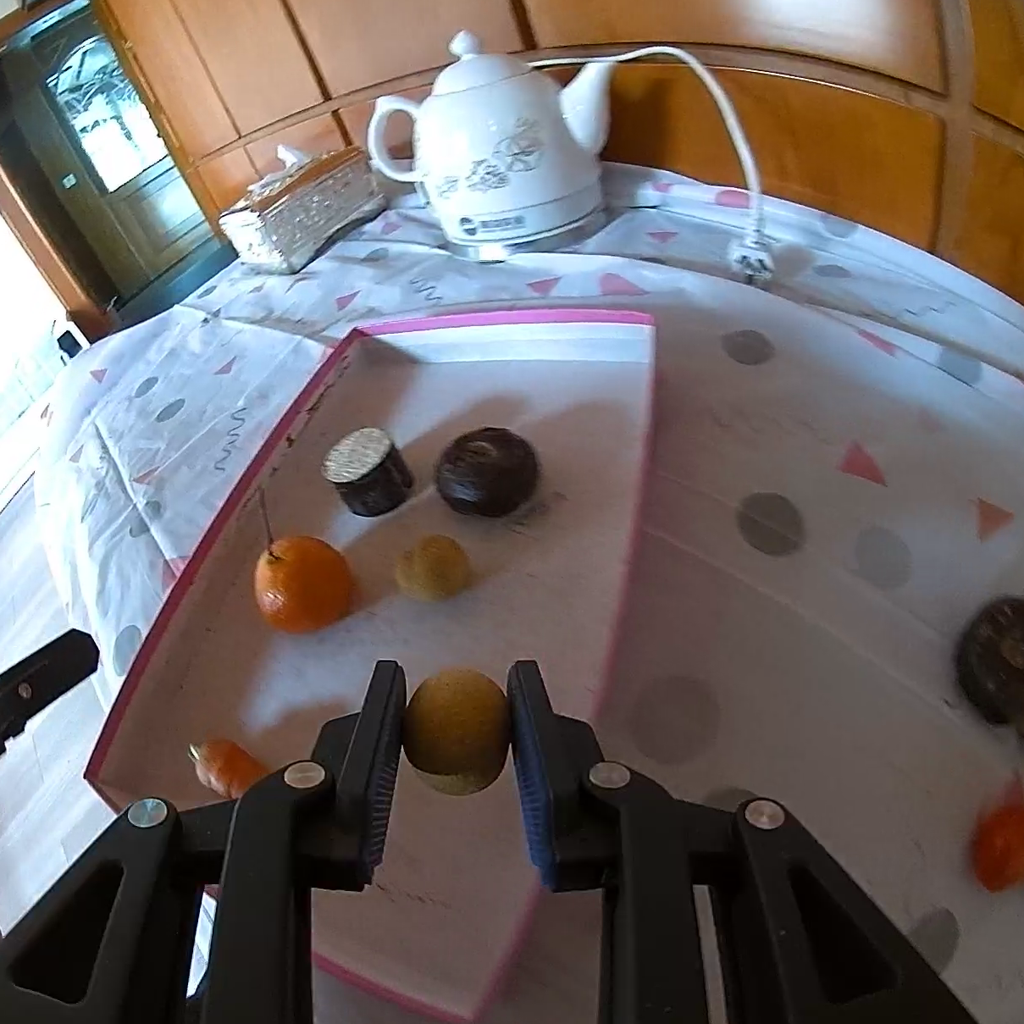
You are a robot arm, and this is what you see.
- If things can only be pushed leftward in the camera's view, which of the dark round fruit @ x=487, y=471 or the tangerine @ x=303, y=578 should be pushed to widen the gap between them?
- the tangerine
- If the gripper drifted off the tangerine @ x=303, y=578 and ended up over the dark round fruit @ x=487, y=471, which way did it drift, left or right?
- right
